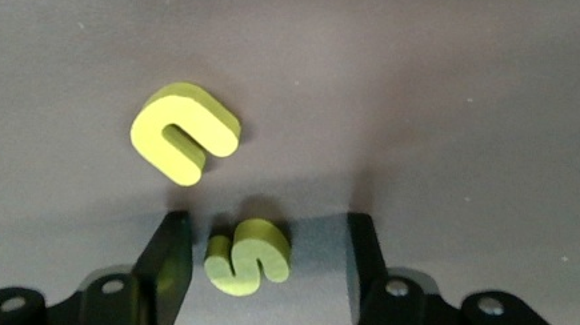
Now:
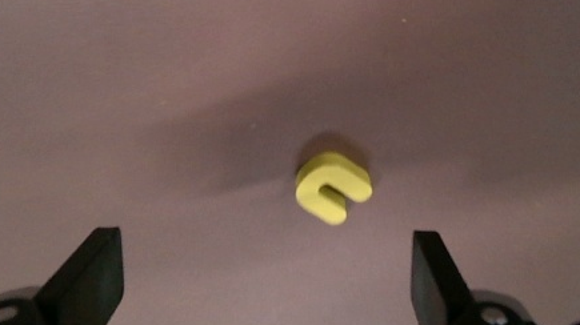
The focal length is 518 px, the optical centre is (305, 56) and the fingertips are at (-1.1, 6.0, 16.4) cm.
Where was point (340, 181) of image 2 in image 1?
[194, 123]
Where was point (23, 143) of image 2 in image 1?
out of view
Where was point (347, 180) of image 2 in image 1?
[204, 123]
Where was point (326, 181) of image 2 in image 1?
[173, 119]
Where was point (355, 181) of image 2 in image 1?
[216, 127]
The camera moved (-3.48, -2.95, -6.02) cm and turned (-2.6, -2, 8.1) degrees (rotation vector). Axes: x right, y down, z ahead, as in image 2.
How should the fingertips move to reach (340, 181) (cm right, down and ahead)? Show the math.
Match in image 1: (194, 123)
Lens distortion: small
With the camera's turn undone = (194, 123) rotated by (2.6, 2, -8.1) degrees = (222, 112)
Parallax in x = 222 - 340 = -118 px
Pixels from centre = 222 - 305 = -83 px
Depth = (focal length * move right - pixels from centre * move ahead) / parallax = (518 * (-3.48) - (-83) * (-6.02)) / (-118) = (-1802.64 - 499.66) / (-118) = -2302.3 / (-118) = 19.5 cm
Right of the camera = (x - centre x) * depth / focal length = (340 - 305) * 19.5 / 518 = 1.3 cm
Down from the camera = (y - centre y) * depth / focal length = (181 - 56) * 19.5 / 518 = 4.7 cm
Offset = (right, down, depth) - fingertips = (1.3, 4.7, 19.5) - (-1.1, 6.0, 16.4) = (2.4, -1.3, 3.1) cm
If I closed now, would that point be between the fingertips? no
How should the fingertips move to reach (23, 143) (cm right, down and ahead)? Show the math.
Match in image 1: out of view, so can't triangulate
Estimated depth: about 18.7 cm
Right of the camera = (x - centre x) * depth / focal length = (23 - 305) * 18.7 / 518 = -10.2 cm
Down from the camera = (y - centre y) * depth / focal length = (143 - 56) * 18.7 / 518 = 3.1 cm
Offset = (right, down, depth) - fingertips = (-10.2, 3.1, 18.7) - (-1.1, 6.0, 16.4) = (-9.1, -2.9, 2.3) cm
If I closed now, would that point be between the fingertips? no
